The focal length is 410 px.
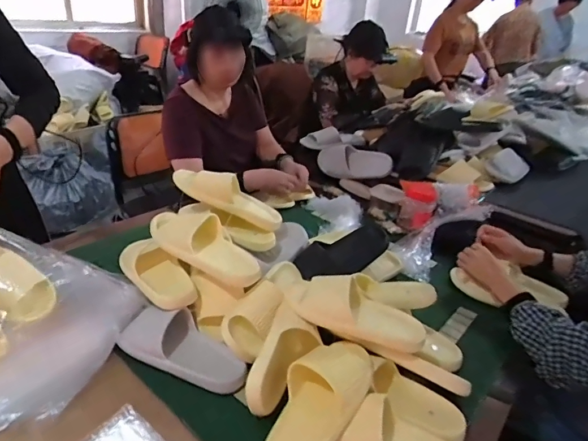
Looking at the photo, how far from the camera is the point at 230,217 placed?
0.934 m

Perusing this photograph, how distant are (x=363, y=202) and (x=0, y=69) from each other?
117.1cm

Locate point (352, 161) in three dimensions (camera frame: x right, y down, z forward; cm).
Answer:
(23.5, -24.0, 169.8)

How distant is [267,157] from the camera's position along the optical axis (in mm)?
1767

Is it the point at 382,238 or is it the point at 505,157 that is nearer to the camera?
the point at 382,238

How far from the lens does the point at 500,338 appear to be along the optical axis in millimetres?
955

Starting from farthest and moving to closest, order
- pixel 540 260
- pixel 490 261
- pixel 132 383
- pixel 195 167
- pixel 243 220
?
pixel 195 167, pixel 540 260, pixel 490 261, pixel 243 220, pixel 132 383

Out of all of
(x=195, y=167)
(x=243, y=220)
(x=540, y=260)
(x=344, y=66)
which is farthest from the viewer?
(x=344, y=66)

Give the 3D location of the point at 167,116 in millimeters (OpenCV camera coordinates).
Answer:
(-463, -380, 1476)

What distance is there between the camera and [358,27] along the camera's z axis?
2161 millimetres

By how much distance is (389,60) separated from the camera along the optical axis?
86.09 inches

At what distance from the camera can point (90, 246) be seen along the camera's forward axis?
1.138m

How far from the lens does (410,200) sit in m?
1.403

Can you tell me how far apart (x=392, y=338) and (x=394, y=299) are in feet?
0.681

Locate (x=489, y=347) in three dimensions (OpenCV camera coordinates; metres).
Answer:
(0.434, 0.282, 0.950)

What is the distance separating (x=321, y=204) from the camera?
1.478 metres

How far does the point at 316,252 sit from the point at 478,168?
38.66 inches

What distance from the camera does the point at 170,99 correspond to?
4.689 feet

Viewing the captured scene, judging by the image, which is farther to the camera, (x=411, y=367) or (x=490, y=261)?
(x=490, y=261)

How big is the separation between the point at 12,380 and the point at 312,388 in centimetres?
50.4

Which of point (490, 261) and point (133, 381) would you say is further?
point (490, 261)

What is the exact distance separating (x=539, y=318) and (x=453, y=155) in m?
1.069

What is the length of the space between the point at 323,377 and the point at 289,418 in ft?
0.245
